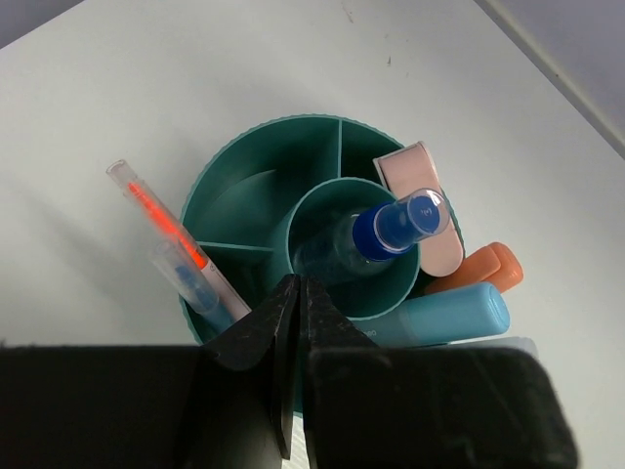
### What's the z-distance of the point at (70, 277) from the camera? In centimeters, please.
22.8

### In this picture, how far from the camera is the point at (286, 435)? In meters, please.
0.103

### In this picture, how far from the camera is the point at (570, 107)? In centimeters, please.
40.2

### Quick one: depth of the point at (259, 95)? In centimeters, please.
29.1

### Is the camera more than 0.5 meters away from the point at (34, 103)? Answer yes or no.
No.

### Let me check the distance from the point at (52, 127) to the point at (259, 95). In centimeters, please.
14.0

